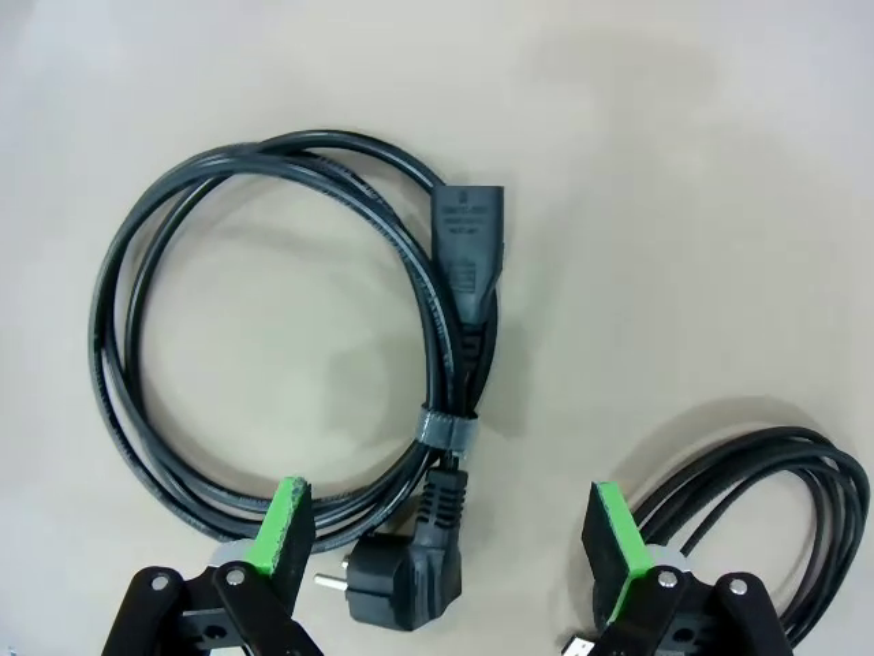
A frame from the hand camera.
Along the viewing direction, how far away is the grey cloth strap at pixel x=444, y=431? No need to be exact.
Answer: 0.16 meters
